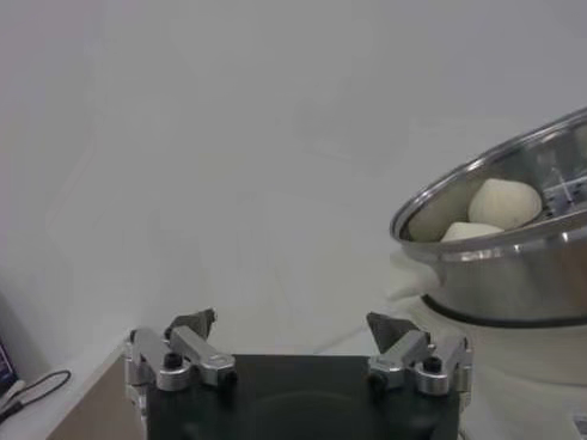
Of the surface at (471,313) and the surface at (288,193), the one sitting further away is the surface at (288,193).
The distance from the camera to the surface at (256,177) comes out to 67.9 centimetres.
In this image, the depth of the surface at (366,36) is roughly 63.1 centimetres.
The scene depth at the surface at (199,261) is 71.0 centimetres.
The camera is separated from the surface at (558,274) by 25.1 centimetres.
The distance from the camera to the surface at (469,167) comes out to 47.4 centimetres.
